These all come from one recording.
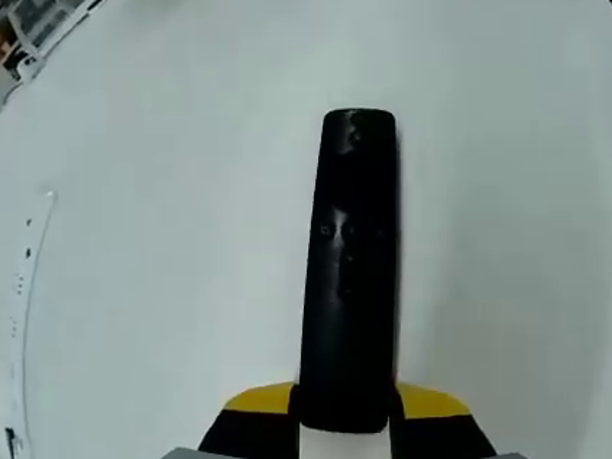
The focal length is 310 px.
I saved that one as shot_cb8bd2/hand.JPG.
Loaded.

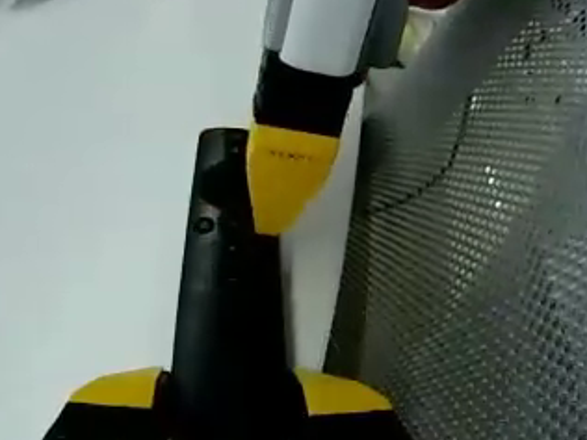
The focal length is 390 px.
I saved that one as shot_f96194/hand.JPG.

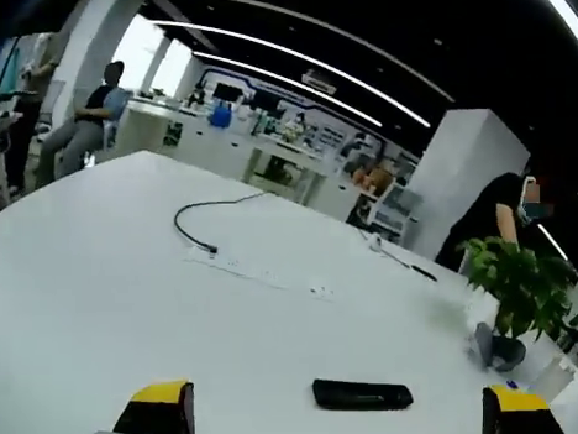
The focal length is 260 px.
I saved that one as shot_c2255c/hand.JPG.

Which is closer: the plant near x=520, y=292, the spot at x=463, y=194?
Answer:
The plant near x=520, y=292.
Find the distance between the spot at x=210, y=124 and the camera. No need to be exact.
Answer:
290 cm.
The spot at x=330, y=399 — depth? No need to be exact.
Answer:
25 cm.
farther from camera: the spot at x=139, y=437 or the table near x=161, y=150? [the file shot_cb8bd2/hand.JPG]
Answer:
The table near x=161, y=150.
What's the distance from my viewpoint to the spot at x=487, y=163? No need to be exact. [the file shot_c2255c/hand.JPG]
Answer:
228 cm.
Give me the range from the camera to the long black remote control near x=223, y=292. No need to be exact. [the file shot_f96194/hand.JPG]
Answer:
13 cm.
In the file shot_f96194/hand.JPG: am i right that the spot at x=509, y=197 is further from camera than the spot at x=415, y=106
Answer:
Nope.
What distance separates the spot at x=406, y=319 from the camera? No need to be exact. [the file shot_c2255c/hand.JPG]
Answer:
51 cm.
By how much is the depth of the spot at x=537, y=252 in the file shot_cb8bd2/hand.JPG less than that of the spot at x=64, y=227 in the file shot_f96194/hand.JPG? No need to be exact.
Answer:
4 cm.
